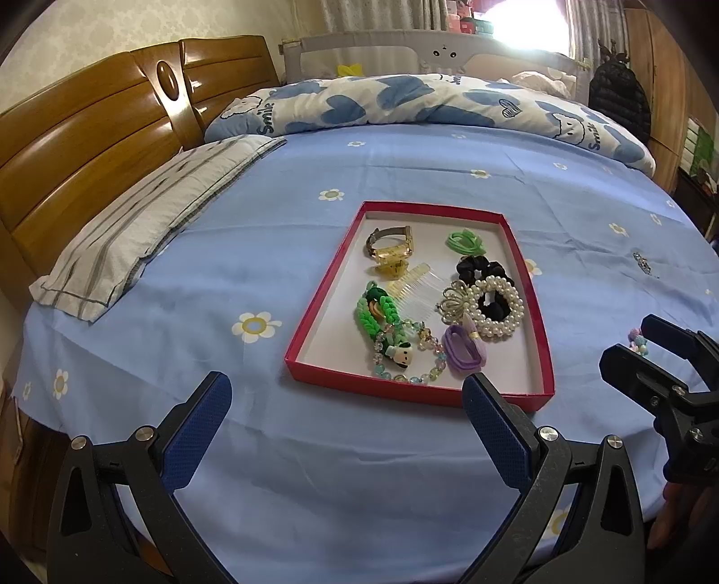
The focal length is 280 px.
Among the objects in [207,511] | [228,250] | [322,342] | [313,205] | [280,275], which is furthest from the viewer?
[313,205]

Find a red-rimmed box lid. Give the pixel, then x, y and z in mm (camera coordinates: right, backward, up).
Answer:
(315,310), at (-29, -256, -14)

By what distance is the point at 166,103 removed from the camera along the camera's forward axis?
687mm

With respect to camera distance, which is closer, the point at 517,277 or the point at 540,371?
the point at 540,371

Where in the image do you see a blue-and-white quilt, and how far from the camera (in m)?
[427, 103], 0.746 m

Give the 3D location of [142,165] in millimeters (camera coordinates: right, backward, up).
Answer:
(-687, -669, 438)

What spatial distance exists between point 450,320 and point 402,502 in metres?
0.17

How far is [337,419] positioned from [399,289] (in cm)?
14.4

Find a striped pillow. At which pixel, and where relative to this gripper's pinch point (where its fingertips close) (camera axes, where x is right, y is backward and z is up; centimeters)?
(148, 225), offset (-37.1, -28.2, 16.7)

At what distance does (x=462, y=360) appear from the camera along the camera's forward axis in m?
0.21

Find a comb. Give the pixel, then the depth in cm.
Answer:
(414, 288), 28.5 cm

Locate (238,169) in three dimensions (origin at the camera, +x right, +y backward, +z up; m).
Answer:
(-0.280, -0.626, 0.327)

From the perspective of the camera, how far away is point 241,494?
0.506ft

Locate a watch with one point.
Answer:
(391, 241)

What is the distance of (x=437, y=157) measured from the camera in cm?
57.7

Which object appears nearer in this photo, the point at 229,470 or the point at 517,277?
the point at 229,470

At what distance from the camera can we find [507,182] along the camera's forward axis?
0.47 metres

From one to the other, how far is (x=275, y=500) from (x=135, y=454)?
0.466ft

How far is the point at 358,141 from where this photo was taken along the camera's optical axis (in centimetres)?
69.9

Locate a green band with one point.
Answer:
(465, 241)

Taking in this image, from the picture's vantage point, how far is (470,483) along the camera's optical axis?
0.14 m

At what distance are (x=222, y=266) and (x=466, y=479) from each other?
373mm

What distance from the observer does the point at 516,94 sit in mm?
715
